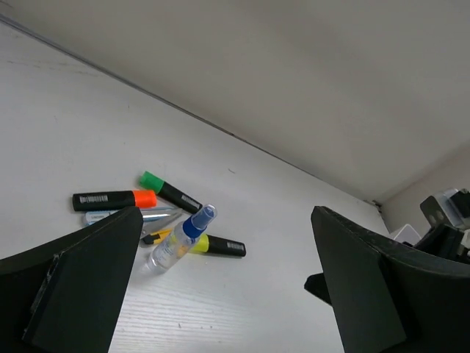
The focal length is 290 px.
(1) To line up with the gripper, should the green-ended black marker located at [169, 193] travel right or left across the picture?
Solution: Right.
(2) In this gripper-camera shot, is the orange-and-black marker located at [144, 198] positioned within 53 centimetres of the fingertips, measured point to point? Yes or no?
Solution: Yes.
